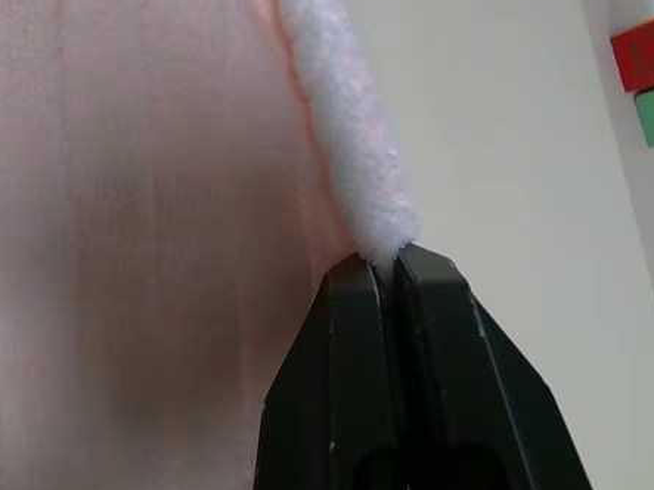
nearer the camera? the point at (281, 160) or the point at (86, 326) The point at (86, 326).
What is the direct line distance between the point at (229, 118) and the point at (92, 132)? A rough figure will do. Roughly 2 cm.
How far off is the point at (201, 464) from whoever took this picture? A rough figure will do. Roughly 9 cm.
Depth to the point at (229, 118), please. A rough figure will do. Roughly 10 cm.
